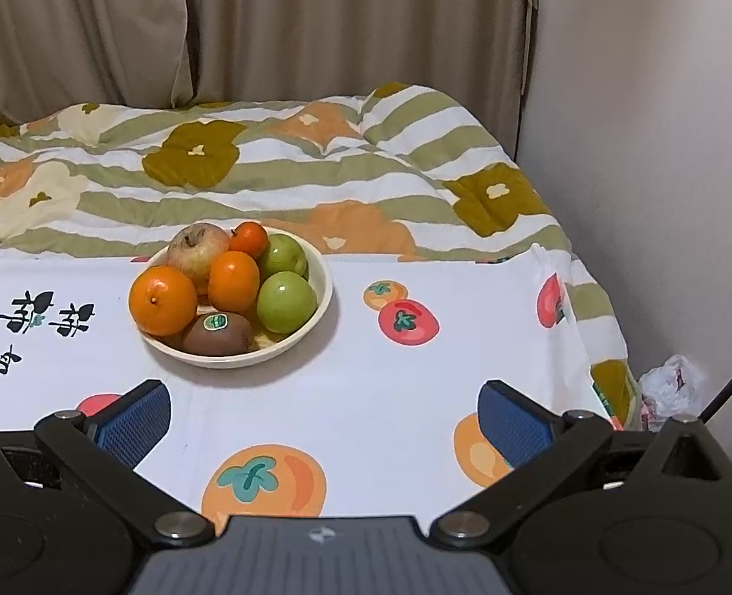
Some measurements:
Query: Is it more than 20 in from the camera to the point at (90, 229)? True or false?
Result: true
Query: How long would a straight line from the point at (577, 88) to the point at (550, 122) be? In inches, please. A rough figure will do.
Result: 7 in
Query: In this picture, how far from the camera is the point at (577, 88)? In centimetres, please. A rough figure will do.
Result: 110 cm
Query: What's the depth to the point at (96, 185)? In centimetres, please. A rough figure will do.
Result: 97 cm
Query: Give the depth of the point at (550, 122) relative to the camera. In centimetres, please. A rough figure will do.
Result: 128 cm
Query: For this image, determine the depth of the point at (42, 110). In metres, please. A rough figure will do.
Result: 1.34 m
